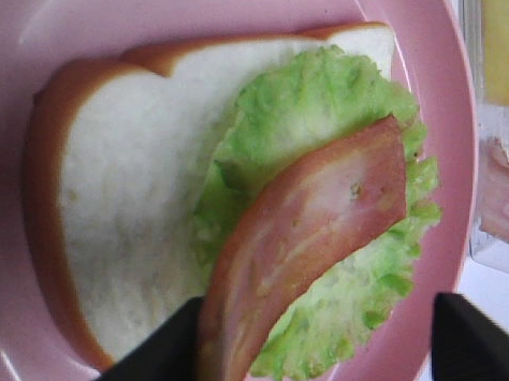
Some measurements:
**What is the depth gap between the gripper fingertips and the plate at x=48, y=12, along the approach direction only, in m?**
0.033 m

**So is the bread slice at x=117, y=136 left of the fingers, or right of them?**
left

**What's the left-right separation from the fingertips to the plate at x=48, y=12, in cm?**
6.4 cm left

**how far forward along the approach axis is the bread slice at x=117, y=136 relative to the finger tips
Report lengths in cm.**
2.4 cm

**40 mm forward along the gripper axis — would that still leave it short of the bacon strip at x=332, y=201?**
yes

